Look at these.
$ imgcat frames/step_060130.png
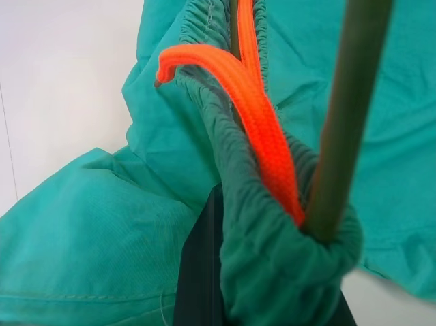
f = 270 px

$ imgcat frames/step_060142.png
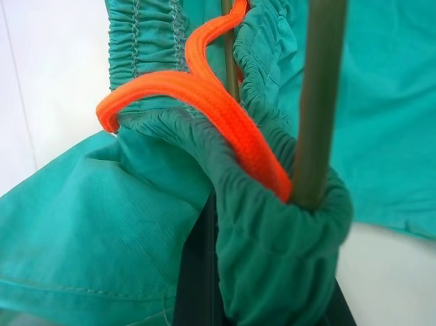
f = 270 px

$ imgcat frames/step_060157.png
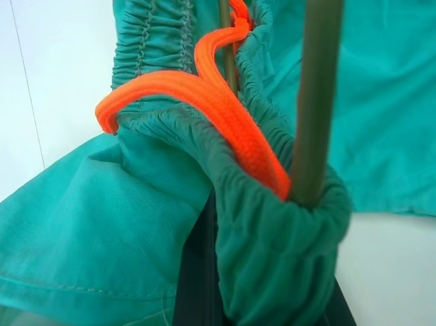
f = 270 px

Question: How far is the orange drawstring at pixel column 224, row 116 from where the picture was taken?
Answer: 60 millimetres.

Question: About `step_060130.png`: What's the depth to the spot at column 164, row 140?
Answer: 113 millimetres.

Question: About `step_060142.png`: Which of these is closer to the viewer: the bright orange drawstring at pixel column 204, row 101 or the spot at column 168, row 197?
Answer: The bright orange drawstring at pixel column 204, row 101.

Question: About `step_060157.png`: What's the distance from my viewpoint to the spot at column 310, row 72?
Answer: 54 millimetres.

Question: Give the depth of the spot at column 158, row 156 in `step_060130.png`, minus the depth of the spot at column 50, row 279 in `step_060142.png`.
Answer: 38 millimetres.

